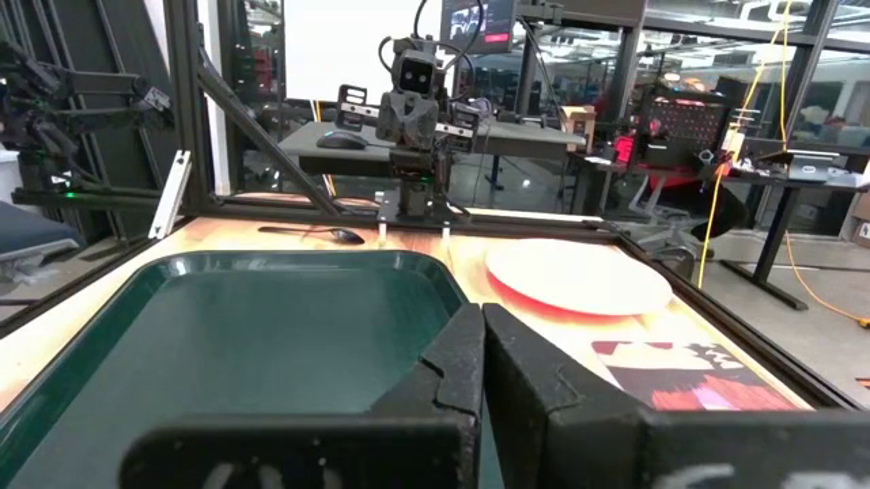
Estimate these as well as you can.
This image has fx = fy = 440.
Projected onto the approach axis, the distance from the fingertips to the tray @ (234, 332) comes to 27.0 cm.
For a straight-on approach to the tray @ (234, 332), shift the end effector 21.3 cm left and 17.1 cm down.
